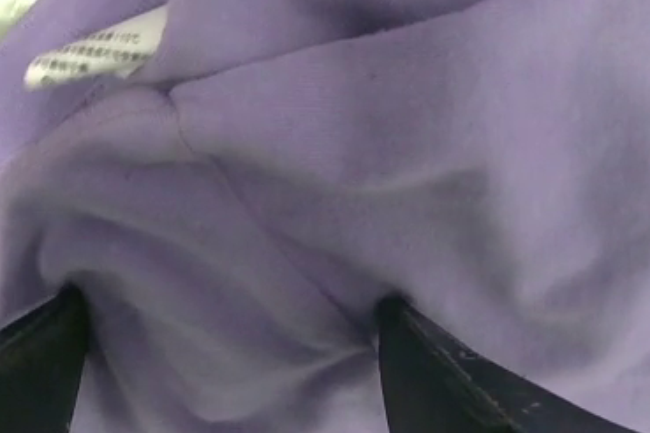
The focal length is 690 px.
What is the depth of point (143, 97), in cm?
12.3
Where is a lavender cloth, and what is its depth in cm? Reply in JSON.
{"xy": [485, 67], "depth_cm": 11.9}
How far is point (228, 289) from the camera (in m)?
0.145
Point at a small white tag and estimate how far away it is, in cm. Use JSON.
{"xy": [117, 50], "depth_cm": 12.0}
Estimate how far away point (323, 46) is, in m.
0.119
